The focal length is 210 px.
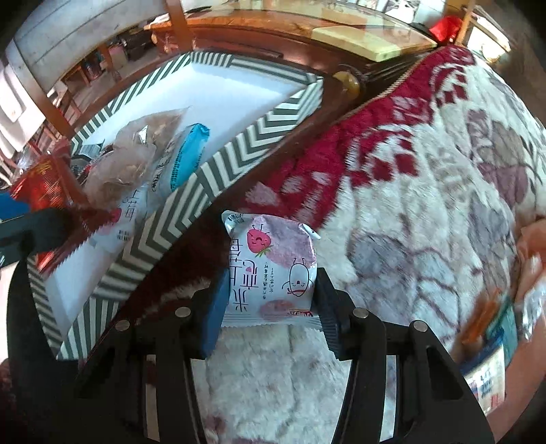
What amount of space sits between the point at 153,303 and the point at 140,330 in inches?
3.46

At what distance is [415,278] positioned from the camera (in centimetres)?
12.8

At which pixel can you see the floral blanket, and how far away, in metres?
(427, 191), 0.157 metres

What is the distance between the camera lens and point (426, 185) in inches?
6.28

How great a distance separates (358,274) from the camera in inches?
5.17

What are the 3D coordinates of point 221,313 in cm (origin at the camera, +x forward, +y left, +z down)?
(9.1, 2.3, 4.2)

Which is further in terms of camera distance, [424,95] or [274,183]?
[424,95]

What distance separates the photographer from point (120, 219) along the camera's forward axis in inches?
4.96

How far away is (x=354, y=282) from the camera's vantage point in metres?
0.128

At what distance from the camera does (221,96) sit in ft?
0.669

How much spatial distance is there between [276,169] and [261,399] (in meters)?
0.183

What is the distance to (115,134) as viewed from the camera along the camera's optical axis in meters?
0.197

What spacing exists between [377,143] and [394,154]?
0.021m

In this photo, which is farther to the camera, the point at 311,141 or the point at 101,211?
the point at 311,141

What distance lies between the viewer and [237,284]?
0.352 ft

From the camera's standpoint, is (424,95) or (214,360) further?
(424,95)

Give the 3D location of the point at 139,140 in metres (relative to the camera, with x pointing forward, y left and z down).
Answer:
(0.133, 0.103, -0.066)

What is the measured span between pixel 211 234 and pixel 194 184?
0.052 meters

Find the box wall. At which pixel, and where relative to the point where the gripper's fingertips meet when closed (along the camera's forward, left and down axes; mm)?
[205,178], offset (-8, 40, -64)
